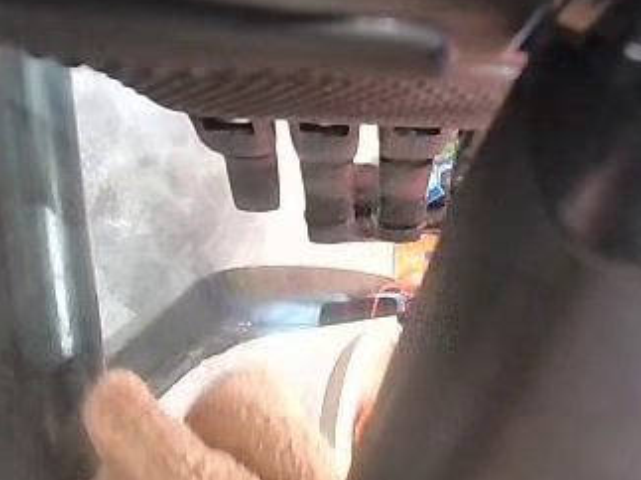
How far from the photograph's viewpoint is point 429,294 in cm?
7.0

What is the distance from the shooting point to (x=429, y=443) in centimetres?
6.6

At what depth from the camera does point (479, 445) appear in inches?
2.48

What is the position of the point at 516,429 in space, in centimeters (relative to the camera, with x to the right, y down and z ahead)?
(2.1, 2.0, 6.1)

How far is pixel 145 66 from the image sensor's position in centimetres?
6.8

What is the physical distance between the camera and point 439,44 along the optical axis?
0.060 metres

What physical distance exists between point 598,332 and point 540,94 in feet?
0.079

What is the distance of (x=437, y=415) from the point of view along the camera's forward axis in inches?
2.58

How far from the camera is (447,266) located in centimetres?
6.7

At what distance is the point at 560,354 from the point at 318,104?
0.144 ft

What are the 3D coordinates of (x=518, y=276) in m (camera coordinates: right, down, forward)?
(0.020, 0.004, 0.060)

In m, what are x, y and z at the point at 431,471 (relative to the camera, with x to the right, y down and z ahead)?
(0.013, 0.026, 0.066)

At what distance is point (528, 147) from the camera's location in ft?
0.196

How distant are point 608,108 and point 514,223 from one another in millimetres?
13

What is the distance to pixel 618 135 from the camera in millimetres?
53
